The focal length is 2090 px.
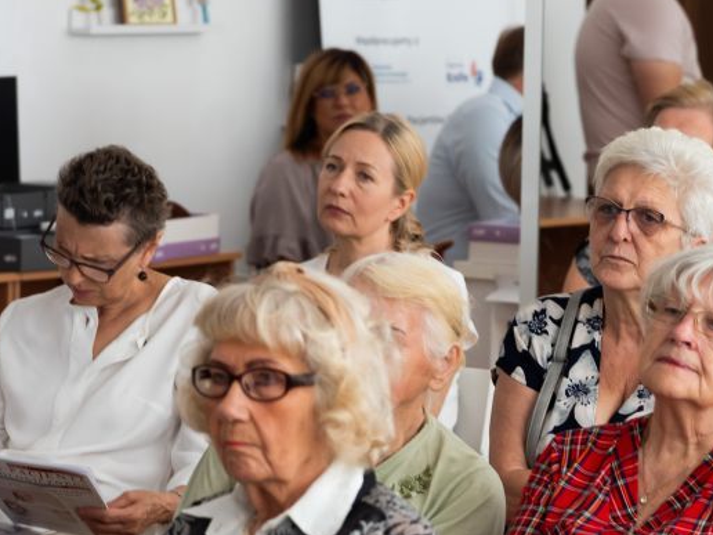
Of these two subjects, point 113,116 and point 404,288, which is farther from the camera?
point 113,116

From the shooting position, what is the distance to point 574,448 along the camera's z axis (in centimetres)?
318

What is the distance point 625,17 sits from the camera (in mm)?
6901

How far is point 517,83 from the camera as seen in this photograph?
760 cm

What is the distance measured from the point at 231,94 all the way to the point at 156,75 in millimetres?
389

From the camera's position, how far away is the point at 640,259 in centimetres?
383

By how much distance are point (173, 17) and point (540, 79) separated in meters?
2.18

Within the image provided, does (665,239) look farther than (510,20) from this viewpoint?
No

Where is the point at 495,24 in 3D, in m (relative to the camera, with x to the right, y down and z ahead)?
(0.58, -1.01, 8.70)

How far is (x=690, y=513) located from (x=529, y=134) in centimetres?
292

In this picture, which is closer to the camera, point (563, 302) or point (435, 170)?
point (563, 302)

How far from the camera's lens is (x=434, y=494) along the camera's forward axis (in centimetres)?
325

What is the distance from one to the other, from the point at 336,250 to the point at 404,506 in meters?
2.05

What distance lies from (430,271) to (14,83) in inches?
144

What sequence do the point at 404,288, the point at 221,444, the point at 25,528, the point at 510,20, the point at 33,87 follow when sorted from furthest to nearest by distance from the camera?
the point at 510,20
the point at 33,87
the point at 25,528
the point at 404,288
the point at 221,444

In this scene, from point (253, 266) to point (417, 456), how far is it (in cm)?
402

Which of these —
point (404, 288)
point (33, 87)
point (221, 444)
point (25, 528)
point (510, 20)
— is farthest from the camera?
point (510, 20)

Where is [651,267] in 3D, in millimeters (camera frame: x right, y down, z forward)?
(519, -1, 3662)

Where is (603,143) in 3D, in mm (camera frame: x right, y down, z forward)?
(831, -420, 7038)

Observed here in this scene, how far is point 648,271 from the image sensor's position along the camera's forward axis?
11.8 feet

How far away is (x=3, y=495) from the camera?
380 cm

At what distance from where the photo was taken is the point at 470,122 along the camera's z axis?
741 centimetres

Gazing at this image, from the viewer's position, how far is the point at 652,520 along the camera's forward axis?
3.02 m
